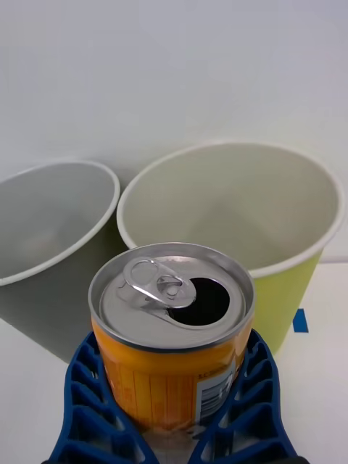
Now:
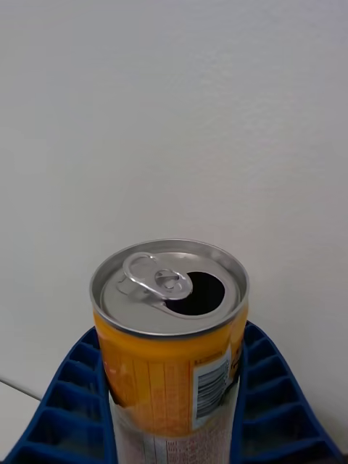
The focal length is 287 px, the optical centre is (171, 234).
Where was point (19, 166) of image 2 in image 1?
out of view
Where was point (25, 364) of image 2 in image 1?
out of view
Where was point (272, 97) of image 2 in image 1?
out of view
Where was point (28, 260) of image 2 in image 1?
out of view
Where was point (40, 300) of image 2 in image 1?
out of view
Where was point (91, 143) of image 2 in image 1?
out of view
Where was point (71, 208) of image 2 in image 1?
out of view
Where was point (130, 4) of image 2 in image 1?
out of view
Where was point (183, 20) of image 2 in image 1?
out of view
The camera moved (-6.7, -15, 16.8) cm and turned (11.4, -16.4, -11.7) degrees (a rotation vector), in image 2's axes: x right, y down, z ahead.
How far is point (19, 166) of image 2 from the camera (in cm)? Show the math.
In image 1: out of view, so can't triangulate
Depth ~ 29.0 cm
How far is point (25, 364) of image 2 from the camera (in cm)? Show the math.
In image 1: out of view, so can't triangulate
Depth ~ 48.9 cm
